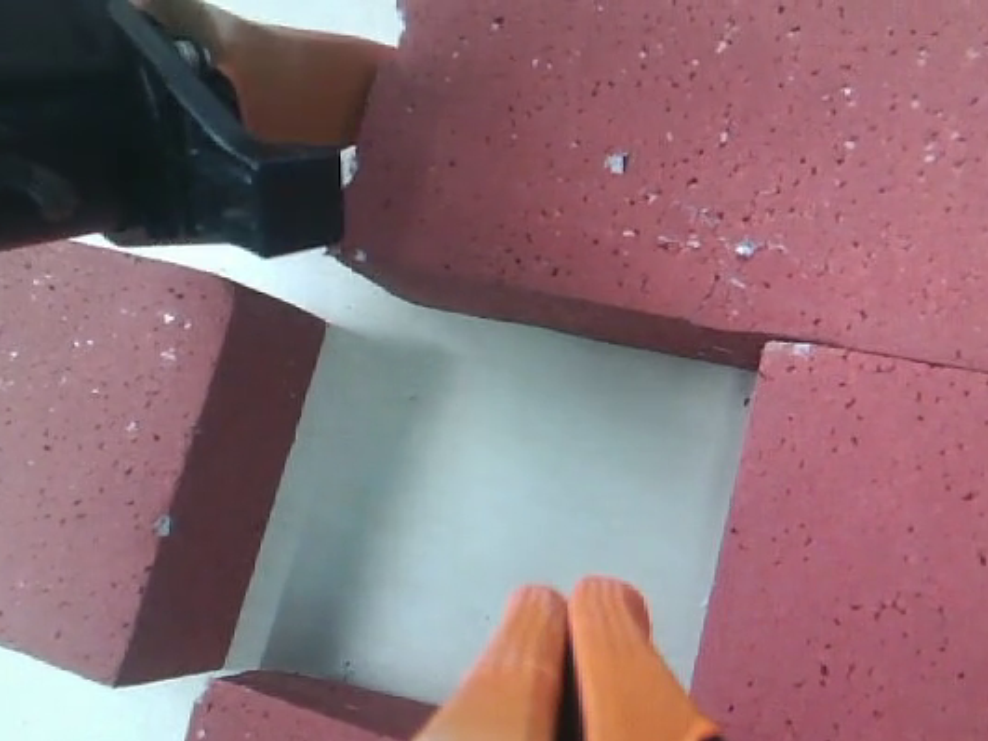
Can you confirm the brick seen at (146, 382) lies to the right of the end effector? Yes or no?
no
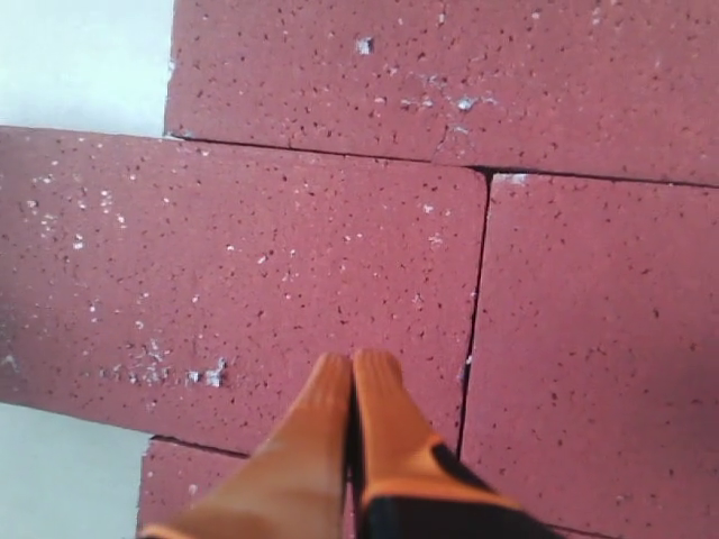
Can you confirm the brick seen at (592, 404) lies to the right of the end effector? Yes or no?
yes
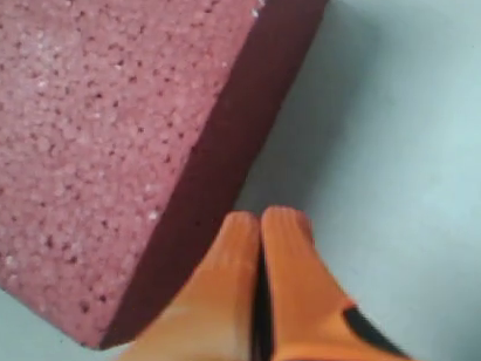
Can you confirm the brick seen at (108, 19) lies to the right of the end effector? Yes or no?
no
